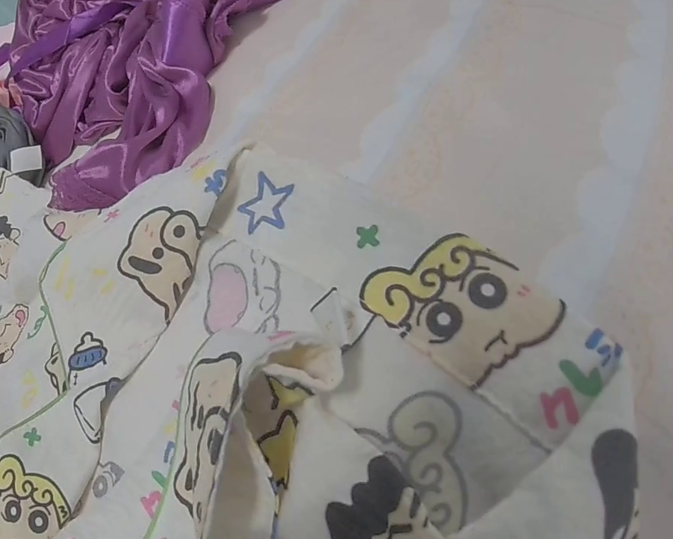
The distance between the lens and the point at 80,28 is 24.7 centimetres.
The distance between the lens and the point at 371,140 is 14.9 centimetres.
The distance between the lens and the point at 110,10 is 25.1 centimetres.
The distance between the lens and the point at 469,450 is 8.7 centimetres.
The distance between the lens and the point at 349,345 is 10.7 centimetres.
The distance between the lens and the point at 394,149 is 14.3 centimetres.
